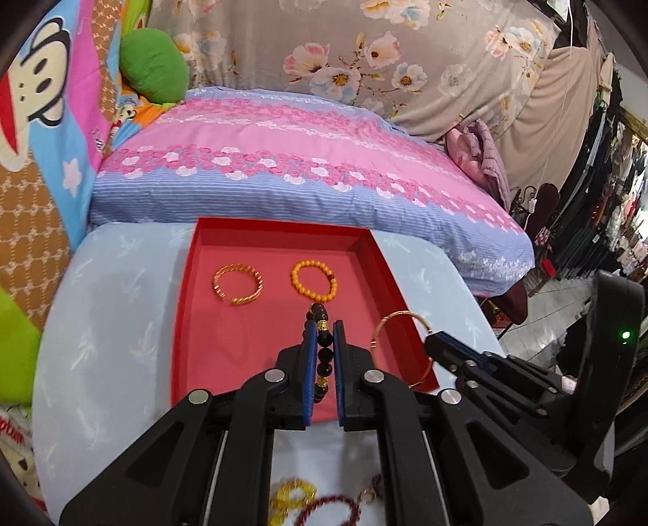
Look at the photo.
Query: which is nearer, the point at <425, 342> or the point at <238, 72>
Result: The point at <425, 342>.
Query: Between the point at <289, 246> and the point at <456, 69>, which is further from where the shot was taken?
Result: The point at <456, 69>.
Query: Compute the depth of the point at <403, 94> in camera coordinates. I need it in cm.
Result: 94.7 centimeters.
